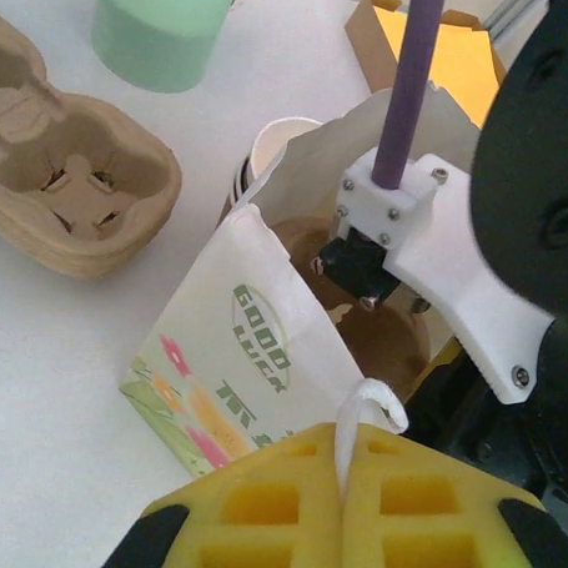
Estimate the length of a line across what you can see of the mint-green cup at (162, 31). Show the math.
True size ≈ 11.0 cm
Opposite edges: (93, 31), (219, 31)
Apparent size = 219 − 93 = 126 px
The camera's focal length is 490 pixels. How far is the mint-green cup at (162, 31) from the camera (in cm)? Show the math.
Depth = focal length × true size ÷ apparent size = 490 × 11.0 ÷ 126 = 42.8 cm
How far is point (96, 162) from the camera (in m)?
0.346
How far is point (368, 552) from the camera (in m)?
0.054
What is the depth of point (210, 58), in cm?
49.9
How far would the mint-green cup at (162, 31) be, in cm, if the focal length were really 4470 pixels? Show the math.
Depth = focal length × true size ÷ apparent size = 4470 × 11.0 ÷ 126 = 390.2 cm
